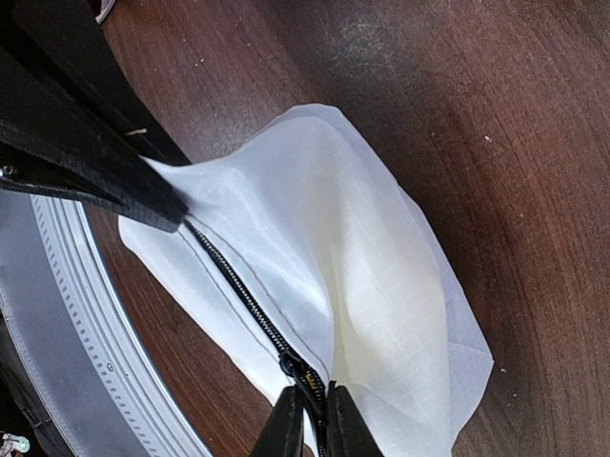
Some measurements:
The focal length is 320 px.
**Work out how much the end effector should move sideways and vertically to point at the white pouch @ <335, 252>. No need to be exact. Write numbers in words.**
one centimetre to the right / four centimetres up

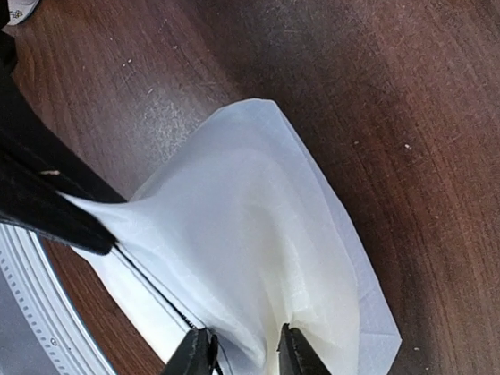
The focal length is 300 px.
**Work out how much the end effector should move sideways and vertically to point at the white pouch @ <239, 234>. No need to be exact. Write numbers in words.**
zero centimetres to the left / four centimetres up

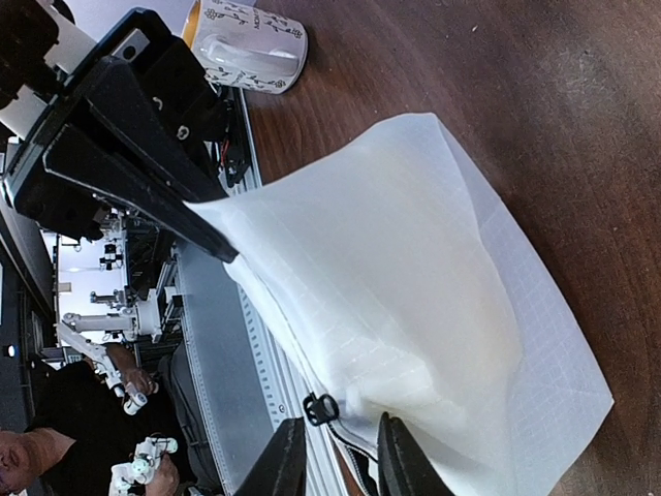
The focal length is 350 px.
**Work out how much the end effector should move sideways and vertically to point at the white pouch @ <386, 268>. No need to be exact. Write numbers in words.**
one centimetre to the right / four centimetres up

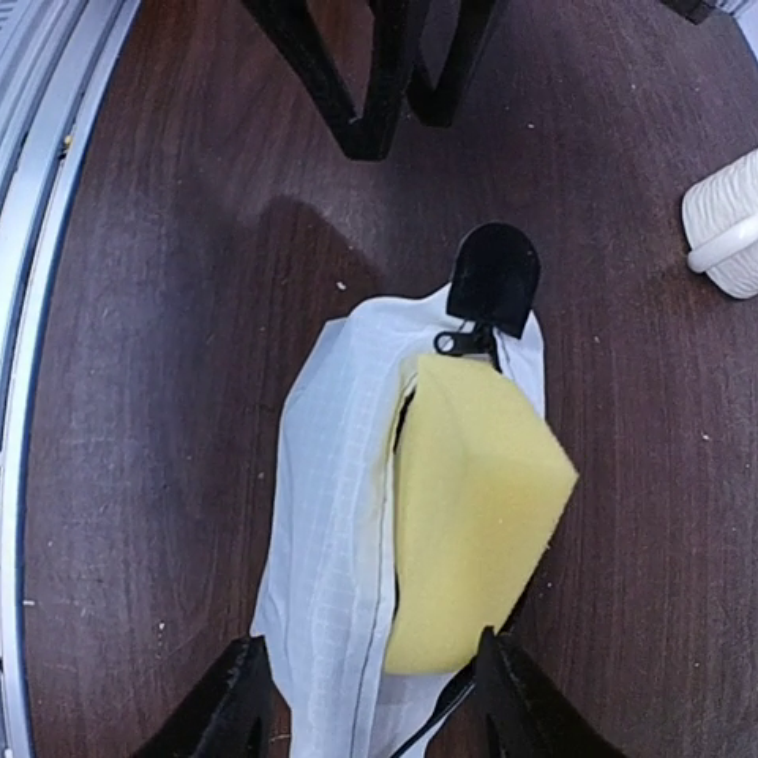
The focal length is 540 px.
**Work out how much the end effector should move sideways and vertically to point at the yellow sponge block @ <485, 474>. No need to be exact. Write numbers in words.**
three centimetres to the right / two centimetres up

